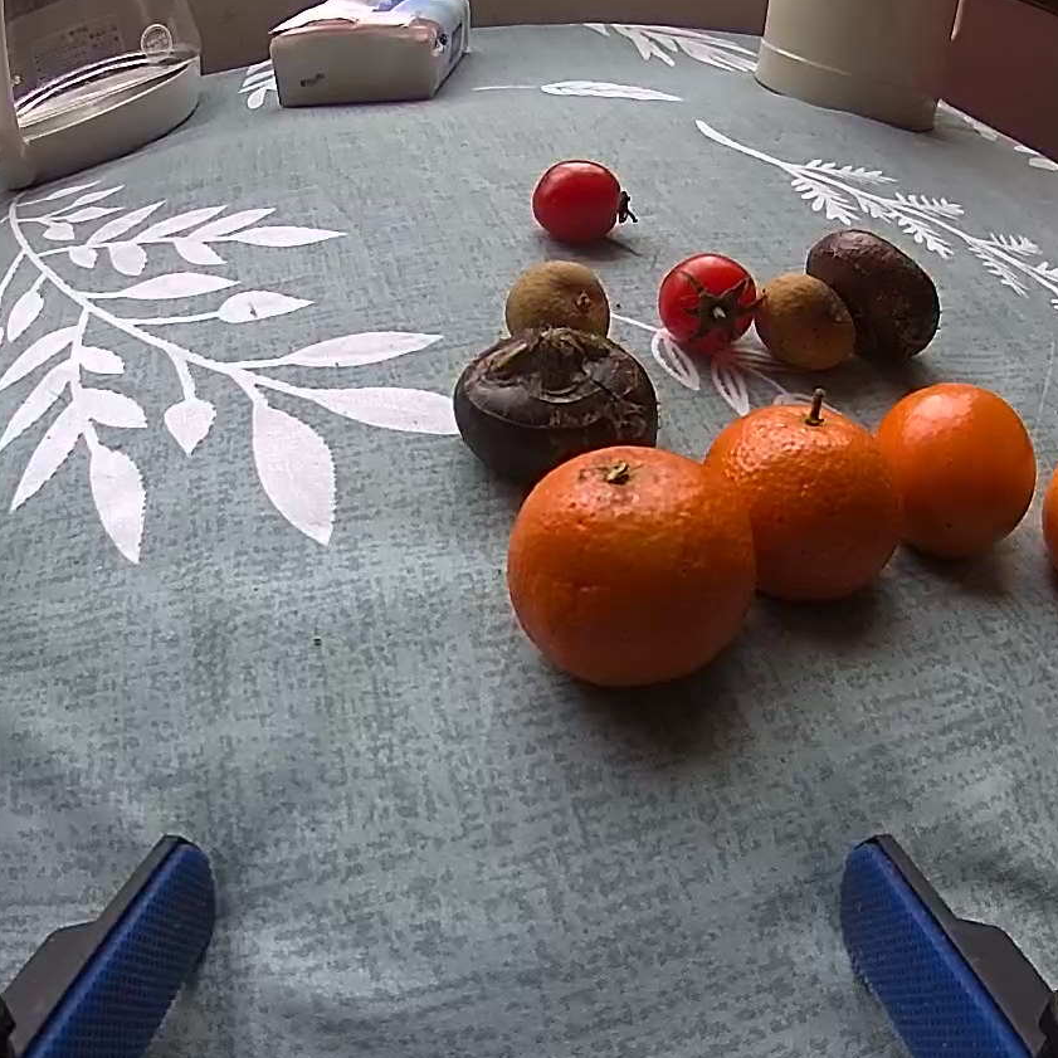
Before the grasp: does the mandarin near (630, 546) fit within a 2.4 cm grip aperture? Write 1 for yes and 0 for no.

0

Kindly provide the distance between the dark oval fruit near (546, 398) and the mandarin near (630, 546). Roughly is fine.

About 5 cm

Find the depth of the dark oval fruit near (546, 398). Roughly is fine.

About 15 cm

